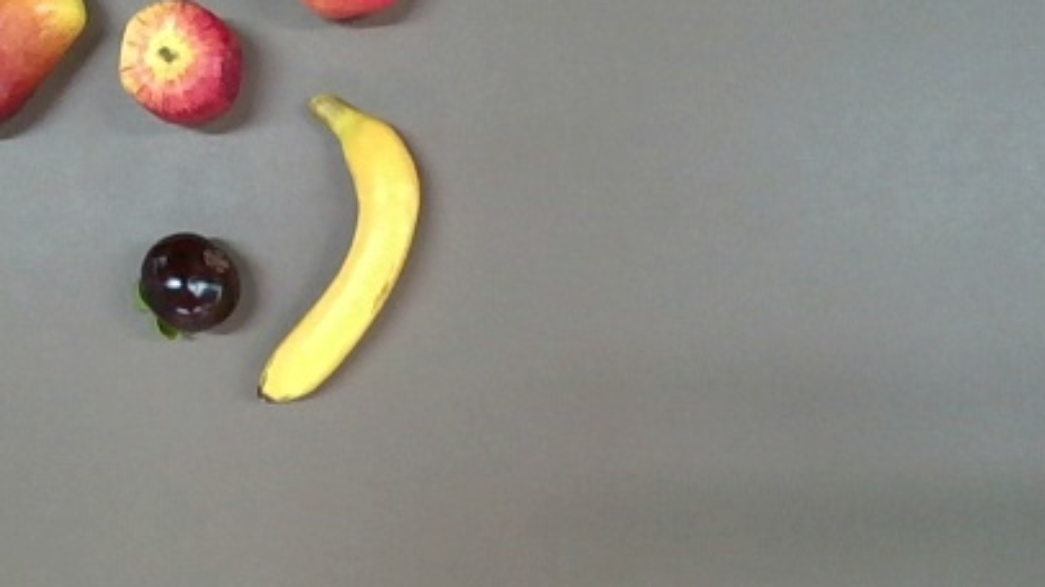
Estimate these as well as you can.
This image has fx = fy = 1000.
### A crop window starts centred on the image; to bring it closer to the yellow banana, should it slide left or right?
left

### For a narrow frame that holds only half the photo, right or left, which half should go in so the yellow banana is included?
left

